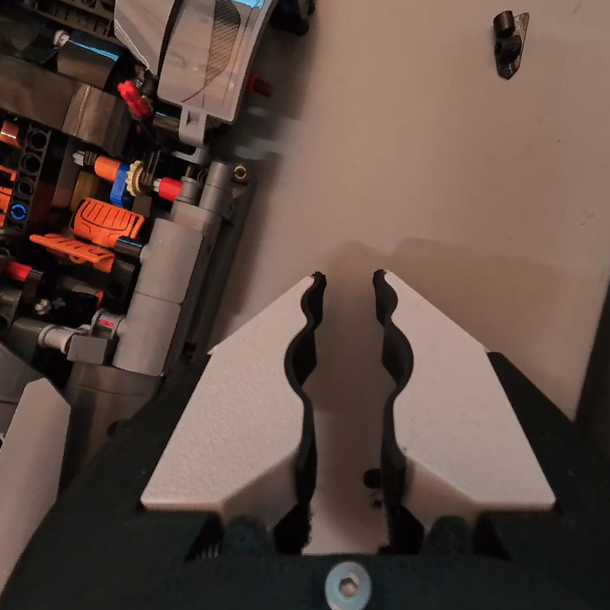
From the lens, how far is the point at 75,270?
0.538ft

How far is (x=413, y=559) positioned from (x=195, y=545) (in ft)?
0.104

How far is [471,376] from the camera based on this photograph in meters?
0.083

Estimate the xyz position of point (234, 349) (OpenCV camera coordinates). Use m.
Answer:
(-0.016, 0.011, 0.098)

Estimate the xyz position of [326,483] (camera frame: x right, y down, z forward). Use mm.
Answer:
(12, 82, 175)

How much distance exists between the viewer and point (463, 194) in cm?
15.9

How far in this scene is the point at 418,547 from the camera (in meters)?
0.165

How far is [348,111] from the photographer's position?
0.534 ft

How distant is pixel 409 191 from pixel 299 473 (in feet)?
0.423

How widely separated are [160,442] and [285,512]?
2.7 cm

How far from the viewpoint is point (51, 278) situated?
0.439 feet

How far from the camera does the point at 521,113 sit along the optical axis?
154 mm

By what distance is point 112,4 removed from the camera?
133 mm

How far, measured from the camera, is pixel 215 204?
136 mm

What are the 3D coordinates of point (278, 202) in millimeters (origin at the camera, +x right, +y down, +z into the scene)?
(-9, -43, 169)

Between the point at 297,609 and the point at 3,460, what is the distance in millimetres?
100
